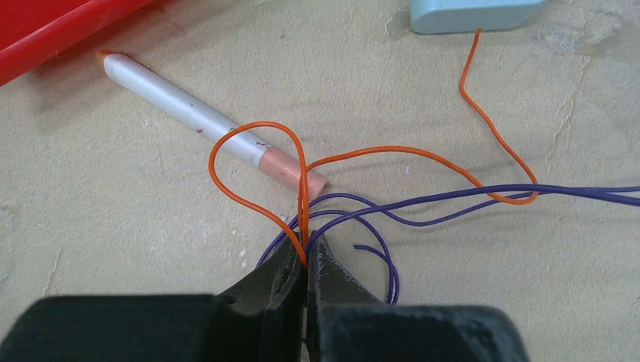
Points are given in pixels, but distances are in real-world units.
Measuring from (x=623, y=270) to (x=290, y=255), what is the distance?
16.2 cm

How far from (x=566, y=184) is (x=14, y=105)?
273mm

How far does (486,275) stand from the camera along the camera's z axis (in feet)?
0.497

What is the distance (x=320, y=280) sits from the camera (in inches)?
3.41

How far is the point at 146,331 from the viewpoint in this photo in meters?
0.031

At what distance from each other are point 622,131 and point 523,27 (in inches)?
2.82

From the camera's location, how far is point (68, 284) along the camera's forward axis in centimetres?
15.2

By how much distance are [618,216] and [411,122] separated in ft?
0.361

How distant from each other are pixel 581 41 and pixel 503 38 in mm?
40

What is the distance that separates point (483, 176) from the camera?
0.156 m

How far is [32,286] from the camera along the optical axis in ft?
0.498

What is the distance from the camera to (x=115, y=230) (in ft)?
0.506

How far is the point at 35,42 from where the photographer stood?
0.429 feet

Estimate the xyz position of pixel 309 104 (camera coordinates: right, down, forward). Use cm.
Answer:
(-0.5, -3.7, 16.0)

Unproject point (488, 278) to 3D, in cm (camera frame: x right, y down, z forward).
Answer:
(8.0, 4.6, 15.1)

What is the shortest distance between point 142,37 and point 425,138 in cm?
15.0

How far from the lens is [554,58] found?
6.37 inches

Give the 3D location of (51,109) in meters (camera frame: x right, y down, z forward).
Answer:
(-0.132, -0.035, 0.160)
